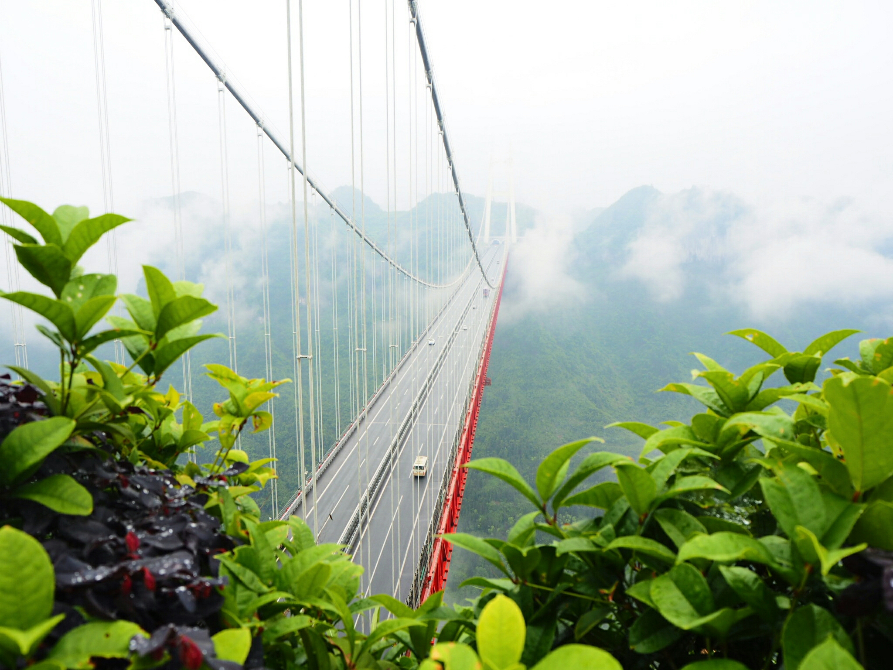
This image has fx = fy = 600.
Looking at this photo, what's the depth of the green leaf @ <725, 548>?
50.6 centimeters.
